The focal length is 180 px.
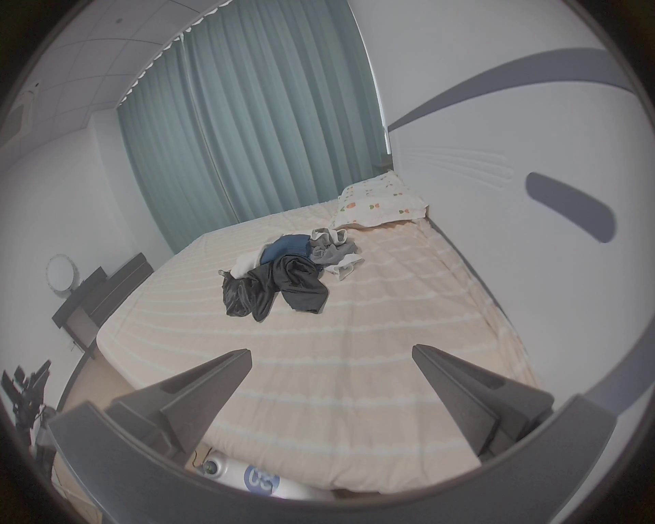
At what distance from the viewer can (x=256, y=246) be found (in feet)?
3.056

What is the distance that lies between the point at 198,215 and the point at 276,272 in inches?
86.04

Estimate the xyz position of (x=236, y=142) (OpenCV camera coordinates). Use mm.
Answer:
(-895, -1186, 1432)

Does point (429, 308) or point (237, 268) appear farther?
point (237, 268)

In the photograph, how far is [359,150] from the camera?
1428mm

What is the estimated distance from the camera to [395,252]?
0.565 meters

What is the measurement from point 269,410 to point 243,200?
1.987 metres

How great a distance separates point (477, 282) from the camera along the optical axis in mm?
339

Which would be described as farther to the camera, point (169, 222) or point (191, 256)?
point (169, 222)

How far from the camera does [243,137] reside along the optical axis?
4.600ft

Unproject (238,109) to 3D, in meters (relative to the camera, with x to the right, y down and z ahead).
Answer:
(-0.835, -1.449, 1.236)

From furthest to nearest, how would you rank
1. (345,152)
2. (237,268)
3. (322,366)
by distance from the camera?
(345,152) > (237,268) > (322,366)

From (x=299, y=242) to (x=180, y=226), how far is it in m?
2.586

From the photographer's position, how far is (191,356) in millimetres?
393

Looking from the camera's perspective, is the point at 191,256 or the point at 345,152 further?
the point at 345,152

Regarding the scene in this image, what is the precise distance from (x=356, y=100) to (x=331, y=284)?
1.577 m

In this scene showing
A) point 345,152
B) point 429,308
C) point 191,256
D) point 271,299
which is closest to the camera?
point 429,308

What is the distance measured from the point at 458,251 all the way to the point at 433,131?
0.374 meters

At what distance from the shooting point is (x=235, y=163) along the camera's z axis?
1.558 metres

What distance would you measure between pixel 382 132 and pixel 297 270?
4.864 ft

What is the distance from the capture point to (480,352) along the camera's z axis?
238 millimetres

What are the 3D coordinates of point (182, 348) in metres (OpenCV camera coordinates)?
(-0.454, 0.269, 0.426)

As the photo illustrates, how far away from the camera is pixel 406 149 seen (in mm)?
729
